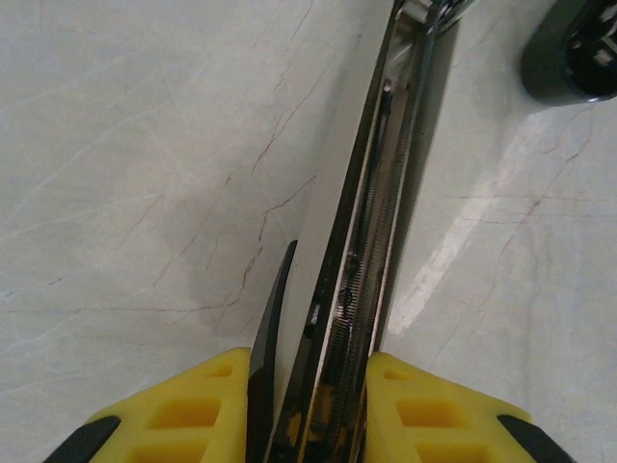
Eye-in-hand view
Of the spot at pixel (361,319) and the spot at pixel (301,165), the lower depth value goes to the spot at pixel (361,319).
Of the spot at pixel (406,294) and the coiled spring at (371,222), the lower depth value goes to the coiled spring at (371,222).
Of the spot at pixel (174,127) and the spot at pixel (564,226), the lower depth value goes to the spot at pixel (174,127).
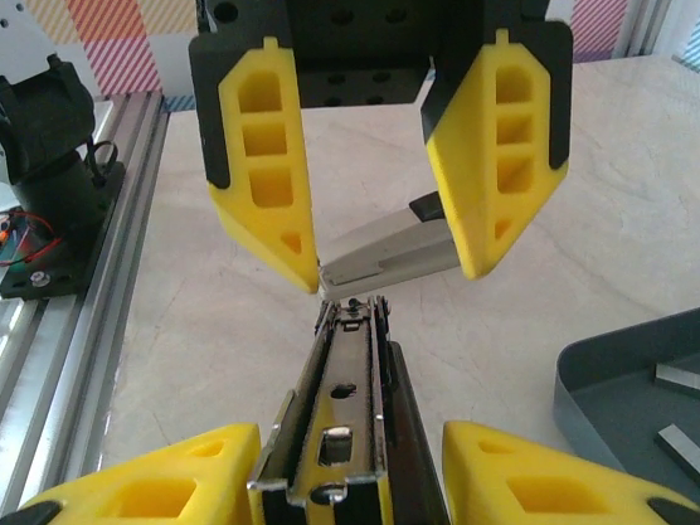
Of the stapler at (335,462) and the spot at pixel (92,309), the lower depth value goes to the stapler at (335,462).
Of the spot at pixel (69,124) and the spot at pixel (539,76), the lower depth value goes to the spot at pixel (539,76).
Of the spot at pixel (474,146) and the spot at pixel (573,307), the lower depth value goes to the spot at pixel (474,146).
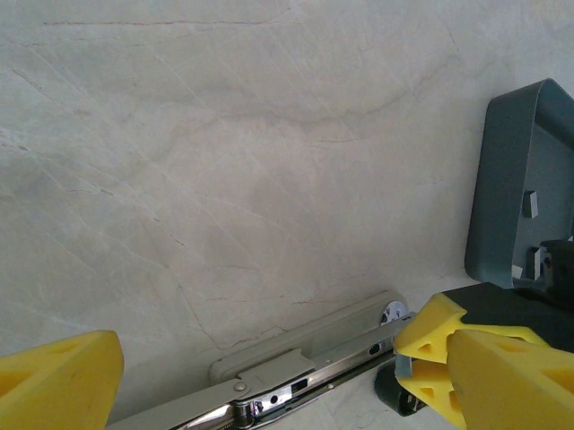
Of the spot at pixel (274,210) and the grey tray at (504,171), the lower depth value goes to the spot at pixel (274,210).
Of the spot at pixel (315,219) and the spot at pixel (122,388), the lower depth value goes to the spot at pixel (122,388).
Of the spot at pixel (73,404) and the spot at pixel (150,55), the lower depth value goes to the spot at pixel (73,404).
